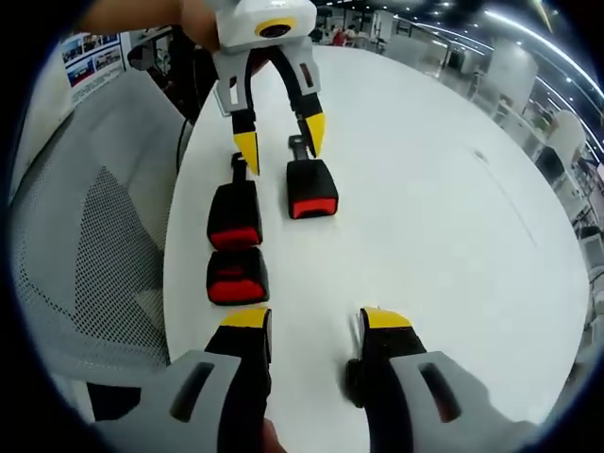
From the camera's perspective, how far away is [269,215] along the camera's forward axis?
221mm

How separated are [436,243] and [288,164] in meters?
0.205

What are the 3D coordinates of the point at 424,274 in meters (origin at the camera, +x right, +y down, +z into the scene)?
(0.126, 0.050, 0.188)

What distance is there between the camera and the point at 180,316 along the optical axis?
0.491 feet

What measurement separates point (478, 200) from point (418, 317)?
0.869 feet

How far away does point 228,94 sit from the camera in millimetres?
140

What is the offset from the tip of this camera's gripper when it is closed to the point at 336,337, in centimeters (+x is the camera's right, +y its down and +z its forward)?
(2.0, 3.2, 2.7)

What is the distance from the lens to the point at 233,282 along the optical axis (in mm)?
145

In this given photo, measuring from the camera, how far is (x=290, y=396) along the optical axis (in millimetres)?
120

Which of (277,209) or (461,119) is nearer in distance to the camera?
(277,209)

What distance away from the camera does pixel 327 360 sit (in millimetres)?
140

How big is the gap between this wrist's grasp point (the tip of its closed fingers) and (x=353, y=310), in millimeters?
57

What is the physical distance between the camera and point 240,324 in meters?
0.088

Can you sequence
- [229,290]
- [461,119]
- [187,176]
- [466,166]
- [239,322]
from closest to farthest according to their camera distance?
[239,322]
[229,290]
[187,176]
[466,166]
[461,119]

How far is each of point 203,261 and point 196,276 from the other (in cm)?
1.7

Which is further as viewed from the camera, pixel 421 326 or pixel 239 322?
pixel 421 326

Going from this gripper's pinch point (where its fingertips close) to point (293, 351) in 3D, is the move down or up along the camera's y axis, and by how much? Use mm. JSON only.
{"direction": "down", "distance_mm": 41}

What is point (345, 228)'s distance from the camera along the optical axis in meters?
0.216

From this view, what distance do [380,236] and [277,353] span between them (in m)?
0.159

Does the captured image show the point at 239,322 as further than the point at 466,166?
No

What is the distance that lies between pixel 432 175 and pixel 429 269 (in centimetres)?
17.7

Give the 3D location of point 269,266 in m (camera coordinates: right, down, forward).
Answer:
(-0.037, 0.037, 0.187)

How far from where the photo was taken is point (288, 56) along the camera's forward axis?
0.135 m

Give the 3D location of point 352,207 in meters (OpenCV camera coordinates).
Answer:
(0.053, -0.025, 0.234)

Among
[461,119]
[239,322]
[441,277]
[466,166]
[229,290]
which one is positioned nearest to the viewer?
[239,322]

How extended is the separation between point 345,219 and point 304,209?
52mm

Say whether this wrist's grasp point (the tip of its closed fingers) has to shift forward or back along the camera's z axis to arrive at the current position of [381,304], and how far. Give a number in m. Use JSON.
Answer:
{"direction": "forward", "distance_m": 0.044}
